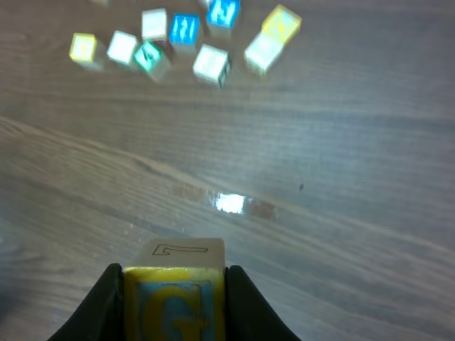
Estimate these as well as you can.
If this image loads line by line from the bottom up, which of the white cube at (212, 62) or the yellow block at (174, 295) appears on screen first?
The yellow block
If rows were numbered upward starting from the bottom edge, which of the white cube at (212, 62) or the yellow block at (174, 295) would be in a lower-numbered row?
The yellow block
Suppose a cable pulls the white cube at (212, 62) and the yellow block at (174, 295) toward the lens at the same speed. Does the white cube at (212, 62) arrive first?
No
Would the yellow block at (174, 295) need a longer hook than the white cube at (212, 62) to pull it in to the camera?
No
